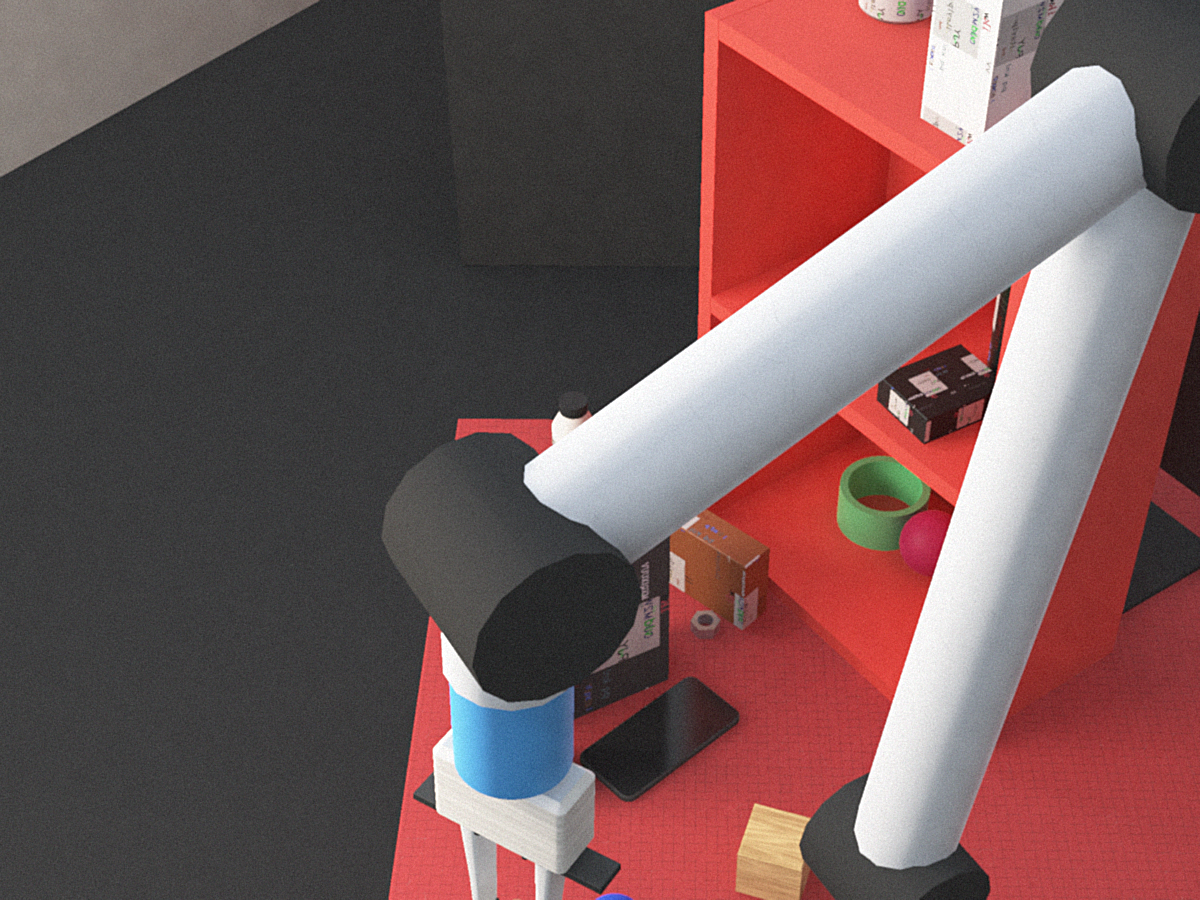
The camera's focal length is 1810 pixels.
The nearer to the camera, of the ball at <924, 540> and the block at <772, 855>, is the block.
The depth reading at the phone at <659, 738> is 1.69 m.
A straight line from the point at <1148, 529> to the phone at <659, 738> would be 0.58 m long.
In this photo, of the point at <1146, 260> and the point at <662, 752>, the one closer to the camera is the point at <1146, 260>.
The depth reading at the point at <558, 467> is 0.93 m.
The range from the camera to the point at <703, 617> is 1.80 m.
